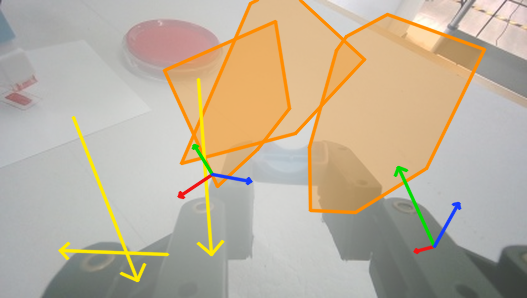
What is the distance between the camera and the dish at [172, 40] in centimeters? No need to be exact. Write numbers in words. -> Twenty-three centimetres.
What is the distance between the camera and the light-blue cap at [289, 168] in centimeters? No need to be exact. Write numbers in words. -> Eight centimetres.
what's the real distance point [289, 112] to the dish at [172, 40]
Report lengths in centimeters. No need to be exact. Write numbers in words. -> Twelve centimetres.
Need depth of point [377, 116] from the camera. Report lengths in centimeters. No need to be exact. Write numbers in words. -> Twenty-four centimetres.
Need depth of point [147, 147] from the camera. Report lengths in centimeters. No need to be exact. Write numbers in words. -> Seventeen centimetres.
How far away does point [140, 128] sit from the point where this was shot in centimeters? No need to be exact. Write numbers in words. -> Seventeen centimetres.
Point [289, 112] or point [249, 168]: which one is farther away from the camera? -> Point [289, 112].
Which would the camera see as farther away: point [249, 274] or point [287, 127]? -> Point [287, 127].
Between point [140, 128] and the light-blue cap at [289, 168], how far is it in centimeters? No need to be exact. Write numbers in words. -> Thirteen centimetres.
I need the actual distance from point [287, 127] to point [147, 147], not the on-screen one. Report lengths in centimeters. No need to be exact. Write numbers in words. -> Ten centimetres.
